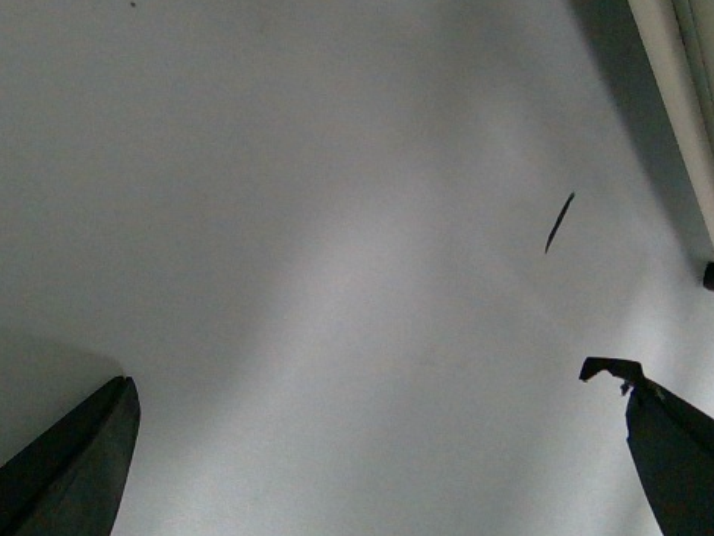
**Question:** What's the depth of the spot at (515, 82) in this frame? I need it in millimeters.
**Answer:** 165 mm

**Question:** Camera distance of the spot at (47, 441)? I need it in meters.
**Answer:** 0.076 m

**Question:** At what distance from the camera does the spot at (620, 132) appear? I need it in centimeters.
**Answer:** 22.4 cm

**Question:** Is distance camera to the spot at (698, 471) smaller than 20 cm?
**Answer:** yes

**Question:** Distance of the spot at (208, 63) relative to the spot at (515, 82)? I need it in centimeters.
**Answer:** 9.6 cm

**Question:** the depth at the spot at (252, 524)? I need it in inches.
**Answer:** 5.0 in

